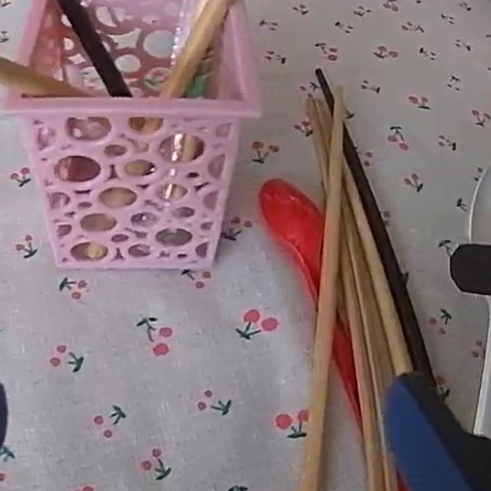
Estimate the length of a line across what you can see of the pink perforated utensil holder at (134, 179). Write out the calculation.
Physical size ~ 6.7 cm
Edge pixels: (20, 120), (241, 122)
Apparent size = sqrt((241 - 20)**2 + (122 - 120)**2) = 221 px
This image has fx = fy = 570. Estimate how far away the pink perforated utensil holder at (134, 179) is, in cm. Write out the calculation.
Depth = focal length * physical size / apparent size = 570 * 6.7 / 221 = 17.3 cm
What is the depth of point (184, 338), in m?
0.23
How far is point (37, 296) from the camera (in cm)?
23.1
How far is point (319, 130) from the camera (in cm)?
29.3
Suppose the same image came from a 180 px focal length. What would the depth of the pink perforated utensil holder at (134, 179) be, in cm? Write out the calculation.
Depth = focal length * physical size / apparent size = 180 * 6.7 / 221 = 5.5 cm
